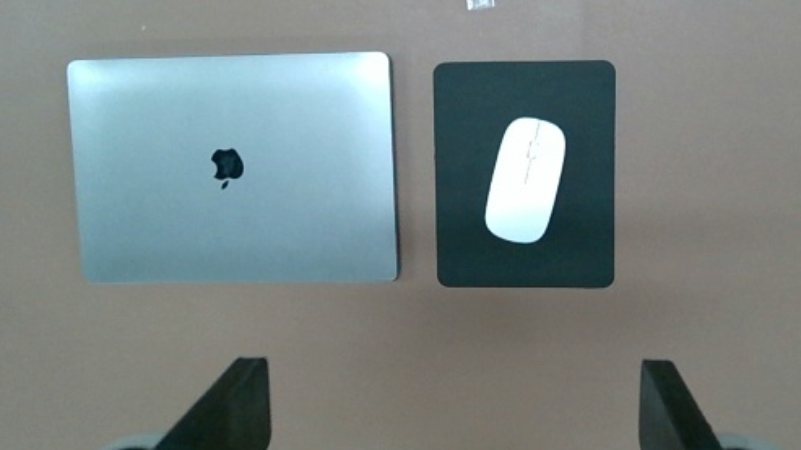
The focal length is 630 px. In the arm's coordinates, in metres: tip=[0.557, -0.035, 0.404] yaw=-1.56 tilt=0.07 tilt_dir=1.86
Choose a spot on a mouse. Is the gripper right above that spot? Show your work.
Mouse: pixel (528, 166)
Spot straight below the gripper: (515, 158)
Gap right in the image ≈ 0.012 m
Gap up in the image ≈ -0.007 m
Image right, in the arm's axes = (cos(yaw), sin(yaw)) = (cos(-1.56), sin(-1.56)) = (0.011, -1.000)
Image up, in the arm's axes = (-sin(yaw), cos(yaw)) = (1.000, 0.011)
Move = gap right · image right + gap up · image up = 0.012 · (0.011, -1.000) + (-0.007) · (1.000, 0.011) = (-0.007, -0.012) m
Goal = tip + move = (0.557, -0.035) + (-0.007, -0.012) = (0.550, -0.047) m
Distance to move = √((-0.007)² + (-0.012)²) = 0.014 m
Lined up (within 0.02 m)? 0.014 < 0.02, so yes
